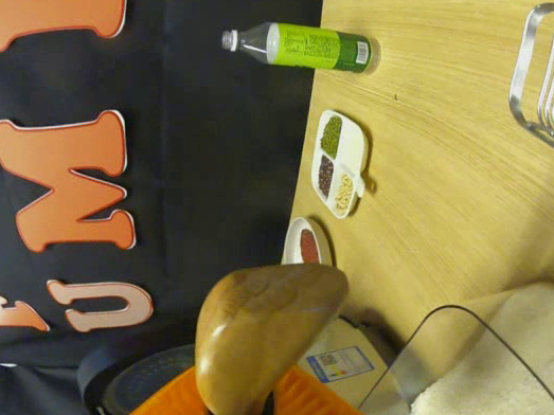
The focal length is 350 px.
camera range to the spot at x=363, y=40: 38 centimeters
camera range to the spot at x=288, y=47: 36 centimeters
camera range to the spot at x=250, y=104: 64 centimeters
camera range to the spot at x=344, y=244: 57 centimeters
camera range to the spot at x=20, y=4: 39 centimeters
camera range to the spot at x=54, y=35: 45 centimeters
